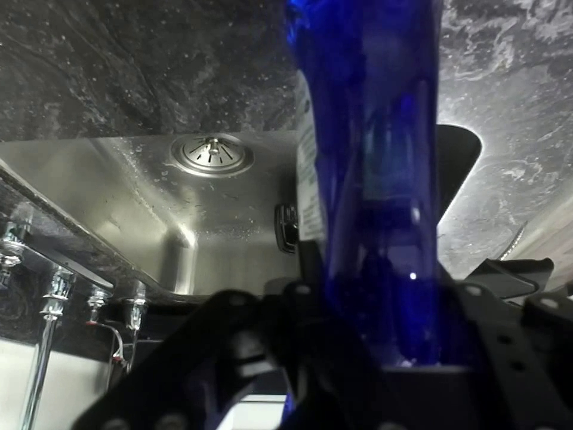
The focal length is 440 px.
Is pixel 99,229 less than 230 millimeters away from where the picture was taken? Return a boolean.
False
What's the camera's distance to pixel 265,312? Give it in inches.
4.8 inches
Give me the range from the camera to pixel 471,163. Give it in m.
0.340 meters
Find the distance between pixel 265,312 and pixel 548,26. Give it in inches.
8.1 inches
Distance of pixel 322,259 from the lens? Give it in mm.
143 millimeters
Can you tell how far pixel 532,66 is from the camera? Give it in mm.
244 millimeters
